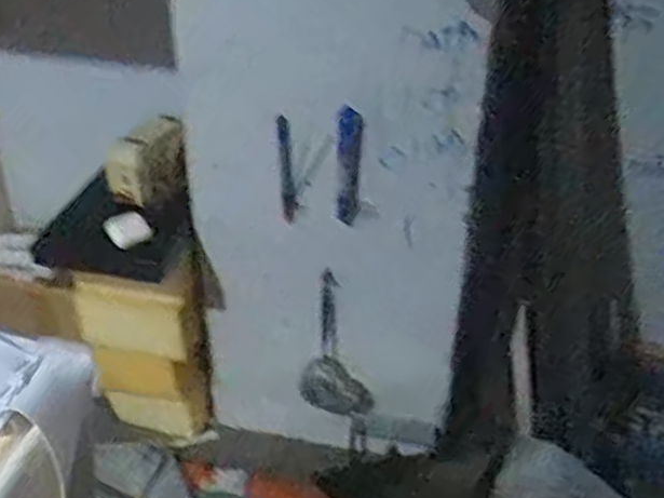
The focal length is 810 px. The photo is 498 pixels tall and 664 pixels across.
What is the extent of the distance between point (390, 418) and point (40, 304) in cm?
55.9

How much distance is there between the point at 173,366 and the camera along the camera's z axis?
1.017m

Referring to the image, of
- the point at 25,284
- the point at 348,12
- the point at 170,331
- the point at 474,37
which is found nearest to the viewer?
the point at 474,37

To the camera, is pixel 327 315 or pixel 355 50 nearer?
pixel 355 50

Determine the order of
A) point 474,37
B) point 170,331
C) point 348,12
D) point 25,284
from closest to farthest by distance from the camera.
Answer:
point 474,37 → point 348,12 → point 170,331 → point 25,284

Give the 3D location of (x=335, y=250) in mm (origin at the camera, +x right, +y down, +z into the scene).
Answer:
(3, 1, 930)

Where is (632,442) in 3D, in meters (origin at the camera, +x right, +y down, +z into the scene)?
(0.392, 0.253, 1.087)

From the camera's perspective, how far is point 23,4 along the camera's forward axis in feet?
3.171

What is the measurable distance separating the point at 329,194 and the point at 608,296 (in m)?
0.360

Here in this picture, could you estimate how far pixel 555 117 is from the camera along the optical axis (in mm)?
825

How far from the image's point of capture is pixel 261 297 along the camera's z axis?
3.251 feet

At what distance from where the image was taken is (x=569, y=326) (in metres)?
1.010

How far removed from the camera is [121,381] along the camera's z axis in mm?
1062

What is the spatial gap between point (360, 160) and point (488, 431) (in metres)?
0.425

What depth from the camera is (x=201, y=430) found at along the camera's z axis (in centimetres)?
107.9

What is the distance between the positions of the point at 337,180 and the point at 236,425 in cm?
40.8

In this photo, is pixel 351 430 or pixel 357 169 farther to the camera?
pixel 351 430

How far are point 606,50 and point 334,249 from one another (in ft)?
1.158

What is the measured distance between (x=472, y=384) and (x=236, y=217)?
371 mm

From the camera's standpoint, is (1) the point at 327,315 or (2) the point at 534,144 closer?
(2) the point at 534,144

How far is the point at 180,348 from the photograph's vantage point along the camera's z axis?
3.288ft

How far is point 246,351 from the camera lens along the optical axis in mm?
1043

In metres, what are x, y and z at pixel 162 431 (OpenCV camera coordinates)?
(-0.230, 0.248, 1.085)
